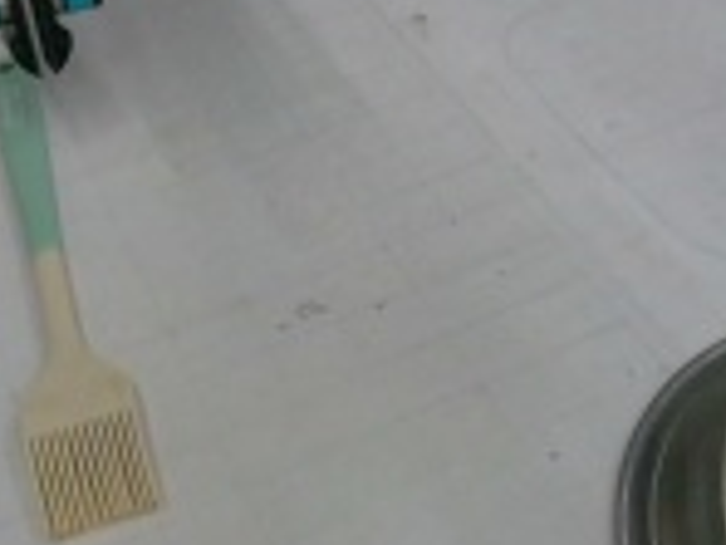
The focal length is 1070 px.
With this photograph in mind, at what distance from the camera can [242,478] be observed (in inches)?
10.99

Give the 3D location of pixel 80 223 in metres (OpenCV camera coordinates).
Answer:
(-0.092, -0.016, 0.344)

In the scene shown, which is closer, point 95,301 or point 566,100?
point 95,301

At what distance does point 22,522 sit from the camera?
0.272 meters

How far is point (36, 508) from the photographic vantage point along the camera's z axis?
0.275 m

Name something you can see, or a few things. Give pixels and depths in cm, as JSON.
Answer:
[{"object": "spatula", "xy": [61, 326], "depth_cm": 31.6}]

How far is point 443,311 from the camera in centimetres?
31.4

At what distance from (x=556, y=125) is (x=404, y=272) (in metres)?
0.084

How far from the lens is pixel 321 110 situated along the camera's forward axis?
1.233 ft

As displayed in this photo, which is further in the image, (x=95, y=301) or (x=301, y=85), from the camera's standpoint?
(x=301, y=85)

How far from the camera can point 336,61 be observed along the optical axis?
39.5 cm

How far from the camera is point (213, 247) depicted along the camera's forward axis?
335mm

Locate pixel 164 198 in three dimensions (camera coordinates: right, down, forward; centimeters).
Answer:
(-6.6, -2.4, 35.1)

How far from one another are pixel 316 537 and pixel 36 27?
19.5 cm

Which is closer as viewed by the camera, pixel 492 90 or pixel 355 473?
pixel 355 473

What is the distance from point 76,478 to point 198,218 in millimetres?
101

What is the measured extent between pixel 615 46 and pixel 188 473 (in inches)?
8.79

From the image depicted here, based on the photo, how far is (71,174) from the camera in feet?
1.181
